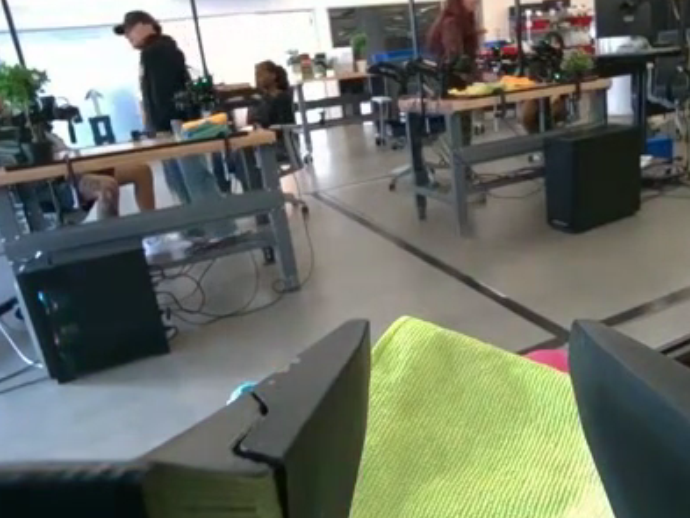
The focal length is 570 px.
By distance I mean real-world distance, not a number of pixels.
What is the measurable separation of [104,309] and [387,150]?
123.62 inches

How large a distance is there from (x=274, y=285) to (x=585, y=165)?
194.7cm

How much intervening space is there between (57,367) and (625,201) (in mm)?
3202

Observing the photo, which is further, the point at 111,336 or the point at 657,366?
the point at 111,336

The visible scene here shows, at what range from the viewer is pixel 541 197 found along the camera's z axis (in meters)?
4.082

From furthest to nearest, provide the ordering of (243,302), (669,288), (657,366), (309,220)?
(309,220), (243,302), (669,288), (657,366)

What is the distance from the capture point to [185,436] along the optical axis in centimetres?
6.7

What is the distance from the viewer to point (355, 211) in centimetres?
446.8

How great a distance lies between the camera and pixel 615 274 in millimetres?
2726

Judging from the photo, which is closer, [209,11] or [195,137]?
[195,137]

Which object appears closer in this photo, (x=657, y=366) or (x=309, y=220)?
(x=657, y=366)

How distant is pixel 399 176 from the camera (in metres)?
5.021

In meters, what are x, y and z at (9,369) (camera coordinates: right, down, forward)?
(-1.476, 0.492, 2.764)

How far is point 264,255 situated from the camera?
3550 millimetres

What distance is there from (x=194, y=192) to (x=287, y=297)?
73.1 centimetres

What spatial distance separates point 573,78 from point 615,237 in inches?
40.44

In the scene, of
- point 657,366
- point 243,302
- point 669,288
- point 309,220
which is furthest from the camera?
point 309,220

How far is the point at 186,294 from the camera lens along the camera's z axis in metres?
3.219

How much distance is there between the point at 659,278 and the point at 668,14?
212.2 centimetres

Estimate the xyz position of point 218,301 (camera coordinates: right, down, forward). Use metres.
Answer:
(-0.662, 0.225, 3.181)

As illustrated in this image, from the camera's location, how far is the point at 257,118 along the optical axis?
2948mm

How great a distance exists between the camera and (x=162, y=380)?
248.0cm

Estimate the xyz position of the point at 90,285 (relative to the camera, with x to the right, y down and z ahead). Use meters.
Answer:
(-1.050, 0.109, 2.549)
